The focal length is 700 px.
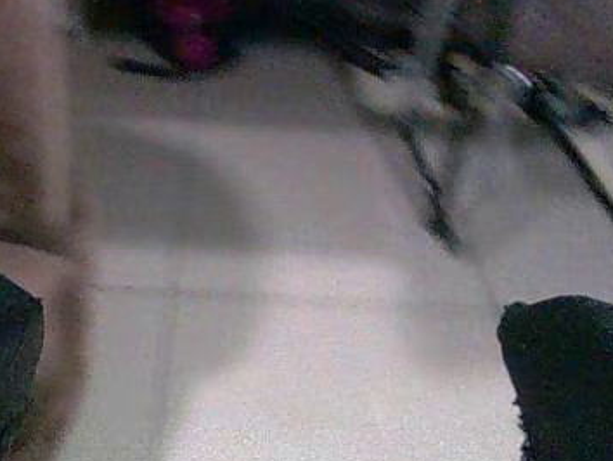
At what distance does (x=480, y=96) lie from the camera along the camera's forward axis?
3.841 feet

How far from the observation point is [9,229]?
2.176 feet

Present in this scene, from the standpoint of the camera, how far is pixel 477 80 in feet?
3.755

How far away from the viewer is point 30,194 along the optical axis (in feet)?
2.109

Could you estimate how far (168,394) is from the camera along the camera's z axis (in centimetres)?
100.3

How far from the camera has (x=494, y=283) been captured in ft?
4.168

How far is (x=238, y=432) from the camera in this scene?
0.972 m

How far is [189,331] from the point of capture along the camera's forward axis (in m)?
1.096
